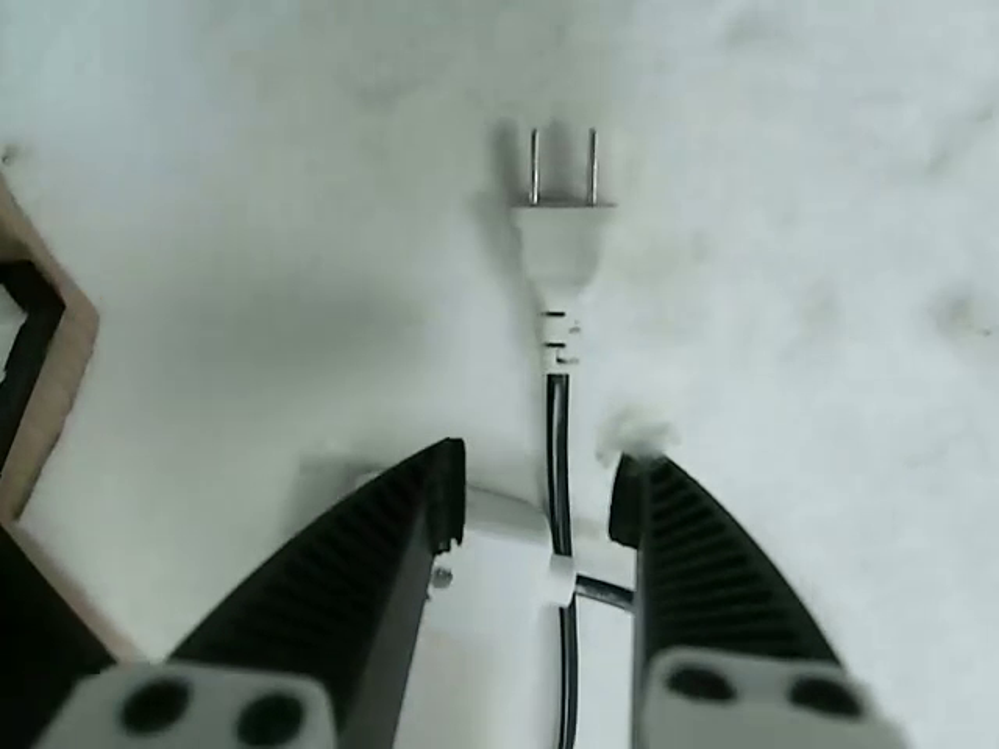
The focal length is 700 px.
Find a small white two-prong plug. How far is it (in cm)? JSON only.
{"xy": [559, 230], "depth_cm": 15.3}
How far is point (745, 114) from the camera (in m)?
0.157
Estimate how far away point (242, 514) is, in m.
0.174
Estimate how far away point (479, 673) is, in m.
0.186
